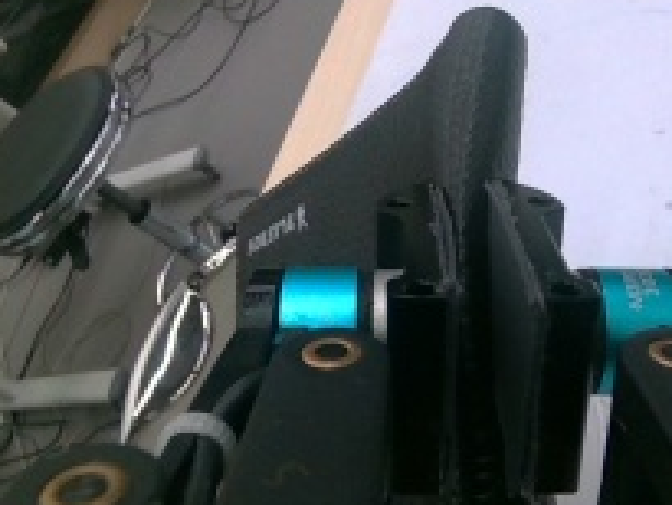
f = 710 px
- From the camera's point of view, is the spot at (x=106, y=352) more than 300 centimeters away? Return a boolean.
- false
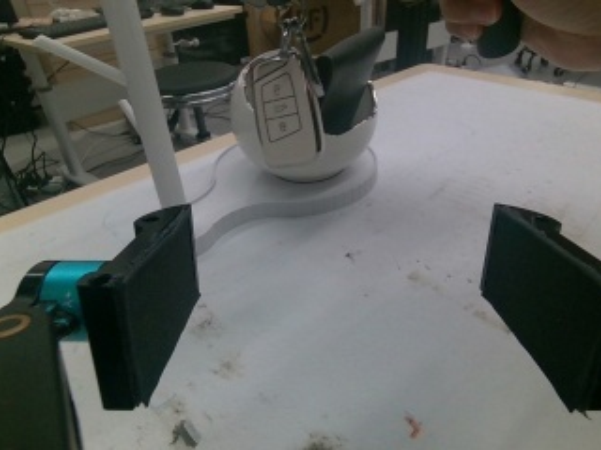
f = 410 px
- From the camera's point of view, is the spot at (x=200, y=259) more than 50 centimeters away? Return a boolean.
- false
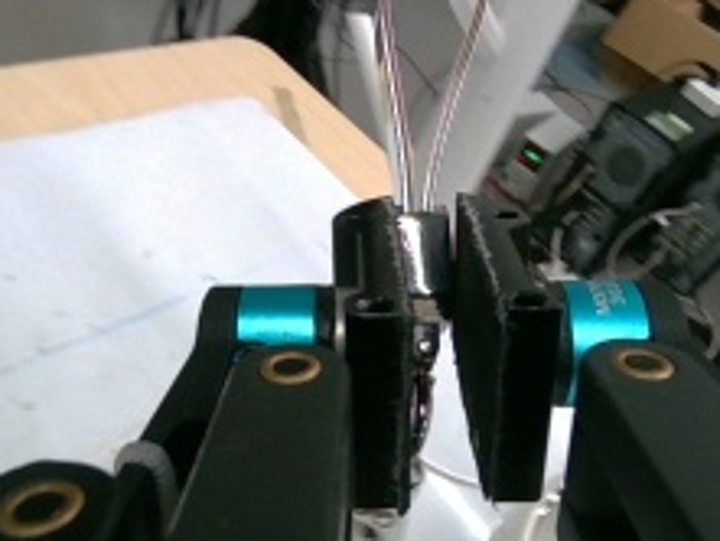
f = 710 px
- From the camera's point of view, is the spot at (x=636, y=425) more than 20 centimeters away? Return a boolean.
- false
